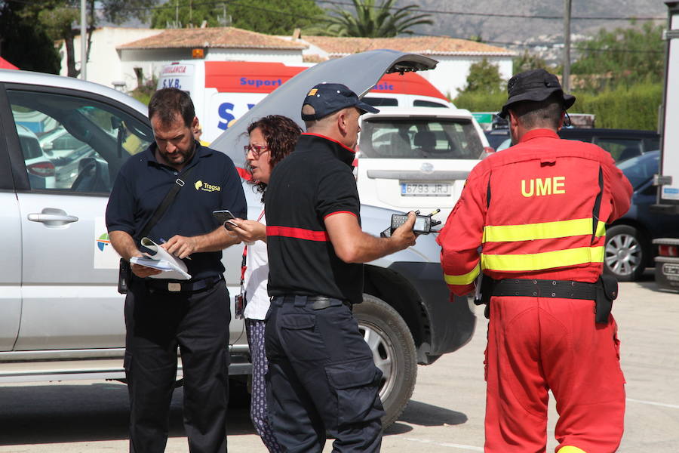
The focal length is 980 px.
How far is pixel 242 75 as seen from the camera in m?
13.8

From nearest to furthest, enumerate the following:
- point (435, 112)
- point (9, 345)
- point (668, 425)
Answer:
point (9, 345) → point (668, 425) → point (435, 112)

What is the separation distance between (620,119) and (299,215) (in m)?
33.8

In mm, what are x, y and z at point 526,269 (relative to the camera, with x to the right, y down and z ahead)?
(708, 162, 3699)

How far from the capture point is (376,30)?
7019 centimetres

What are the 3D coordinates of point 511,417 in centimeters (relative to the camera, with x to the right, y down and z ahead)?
(66, 73, 376)

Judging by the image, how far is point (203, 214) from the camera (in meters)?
4.46

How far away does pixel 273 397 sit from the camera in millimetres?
3891

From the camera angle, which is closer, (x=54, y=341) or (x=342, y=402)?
(x=342, y=402)

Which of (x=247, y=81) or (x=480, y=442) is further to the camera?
(x=247, y=81)

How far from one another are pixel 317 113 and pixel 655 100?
1261 inches

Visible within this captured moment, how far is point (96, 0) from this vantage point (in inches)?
2201

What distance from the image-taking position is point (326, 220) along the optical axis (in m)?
3.63

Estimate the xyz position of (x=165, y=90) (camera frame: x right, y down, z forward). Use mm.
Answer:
(-788, -613, 4418)

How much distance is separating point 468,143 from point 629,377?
4.08 meters

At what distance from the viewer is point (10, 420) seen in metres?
6.34

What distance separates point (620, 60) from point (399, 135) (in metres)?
69.6

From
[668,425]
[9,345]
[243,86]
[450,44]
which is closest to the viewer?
[9,345]

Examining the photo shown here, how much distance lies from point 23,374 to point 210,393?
1275mm

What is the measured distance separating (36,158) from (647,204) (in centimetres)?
951

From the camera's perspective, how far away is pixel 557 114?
387 centimetres

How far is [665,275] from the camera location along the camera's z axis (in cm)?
1180

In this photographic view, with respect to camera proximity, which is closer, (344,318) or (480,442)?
(344,318)
